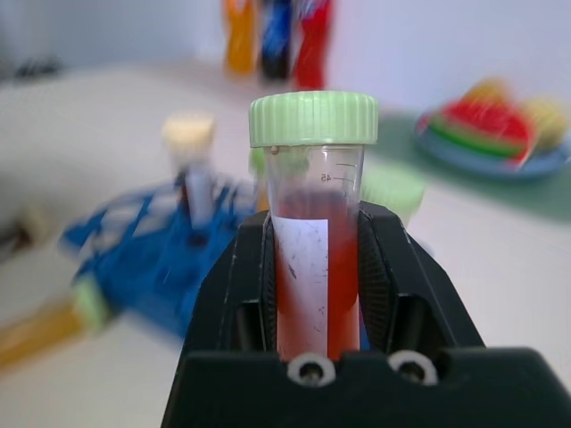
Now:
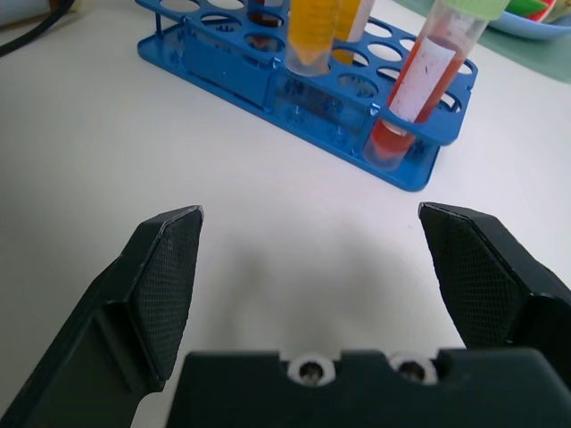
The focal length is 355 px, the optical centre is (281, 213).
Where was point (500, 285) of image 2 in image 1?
on the gripper
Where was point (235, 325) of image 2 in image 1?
out of view
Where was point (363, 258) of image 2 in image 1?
out of view
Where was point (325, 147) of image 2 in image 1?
hidden
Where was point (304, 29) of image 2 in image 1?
hidden
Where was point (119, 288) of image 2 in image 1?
on the gripper
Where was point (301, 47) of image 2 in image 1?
hidden
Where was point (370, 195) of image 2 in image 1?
out of view
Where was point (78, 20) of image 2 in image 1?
[43, 244]
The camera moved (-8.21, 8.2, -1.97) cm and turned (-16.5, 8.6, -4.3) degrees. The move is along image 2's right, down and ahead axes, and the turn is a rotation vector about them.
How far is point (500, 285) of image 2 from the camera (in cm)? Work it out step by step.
In image 1: it moves with the camera, so can't triangulate
Depth by eye ≈ 6.6 cm
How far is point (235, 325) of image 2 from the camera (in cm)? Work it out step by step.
In image 1: out of view, so can't triangulate
Depth by eye ≈ 15.4 cm
